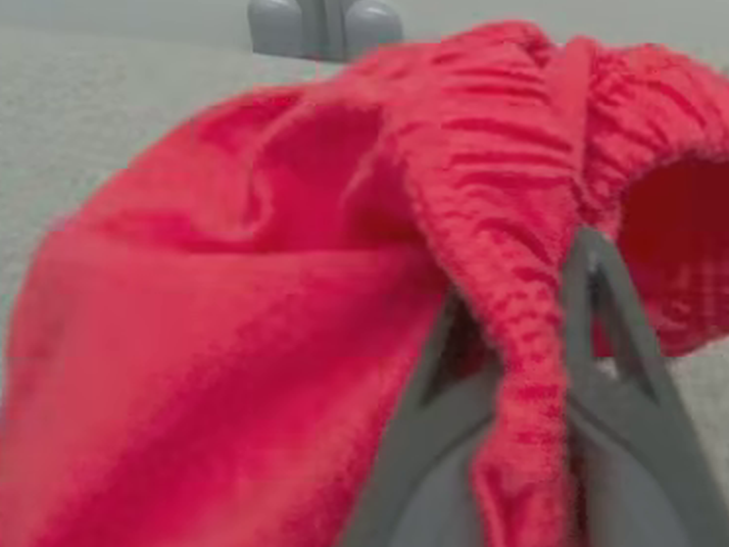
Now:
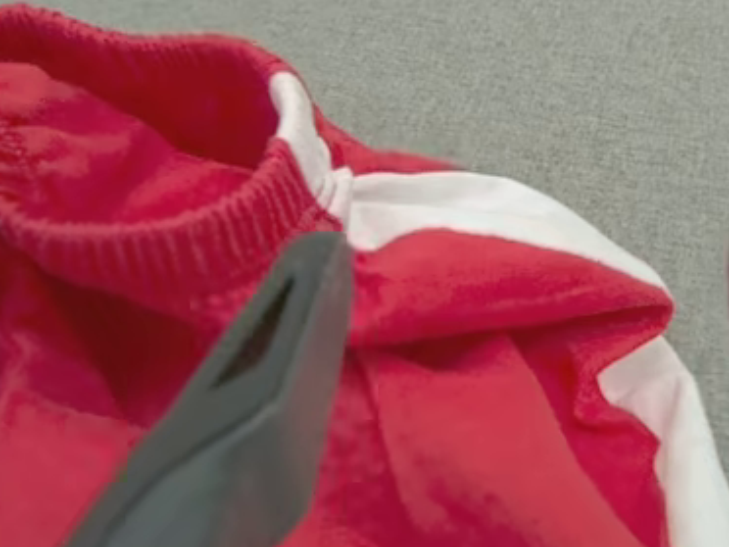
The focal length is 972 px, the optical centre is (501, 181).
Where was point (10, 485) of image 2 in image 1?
out of view
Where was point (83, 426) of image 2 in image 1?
out of view
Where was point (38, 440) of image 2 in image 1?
out of view
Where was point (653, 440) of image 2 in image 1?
out of view
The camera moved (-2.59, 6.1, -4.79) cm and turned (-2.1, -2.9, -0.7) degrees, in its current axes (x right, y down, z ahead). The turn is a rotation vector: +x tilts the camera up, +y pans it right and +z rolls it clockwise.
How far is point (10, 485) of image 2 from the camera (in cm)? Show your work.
Match in image 1: out of view, so can't triangulate
Depth by eye ~ 14.9 cm
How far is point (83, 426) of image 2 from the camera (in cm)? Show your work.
Match in image 1: out of view, so can't triangulate
Depth by eye ~ 15.8 cm
